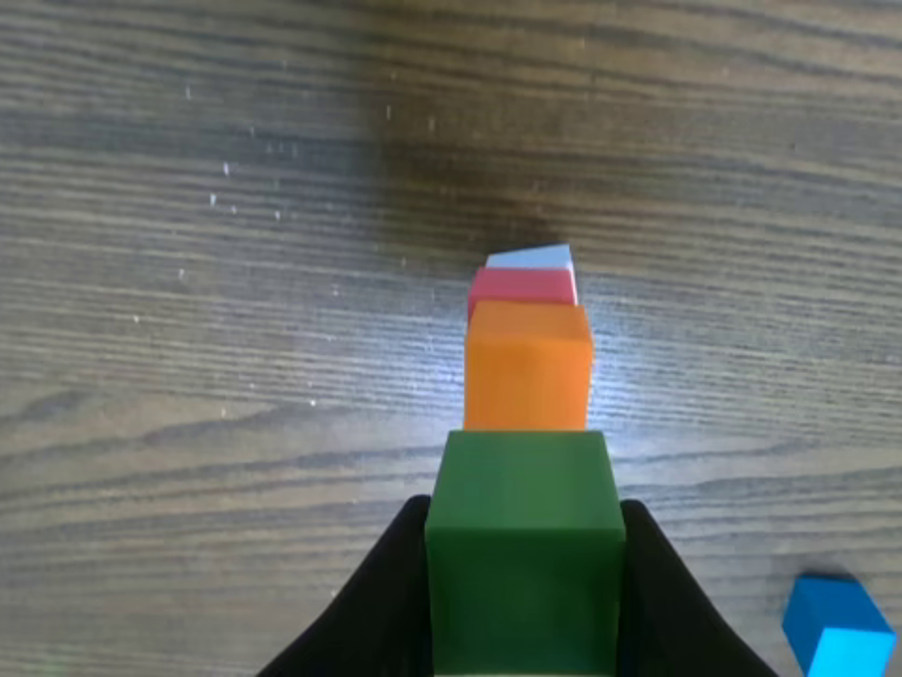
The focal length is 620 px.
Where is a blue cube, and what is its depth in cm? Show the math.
Pixel: (839, 627)
Endpoints: (782, 624), (889, 624)
Apparent size = 889 - 782 = 107 px
True size ≈ 3.7 cm
Distance from the camera = focal length * true size / apparent size = 620 * 3.7 / 107 = 21.4 cm
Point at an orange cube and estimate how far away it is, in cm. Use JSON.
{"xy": [528, 367], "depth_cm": 12.7}
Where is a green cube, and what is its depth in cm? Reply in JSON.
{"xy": [525, 536], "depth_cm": 8.2}
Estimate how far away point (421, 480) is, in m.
0.222
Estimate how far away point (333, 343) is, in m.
0.206
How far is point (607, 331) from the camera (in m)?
0.203
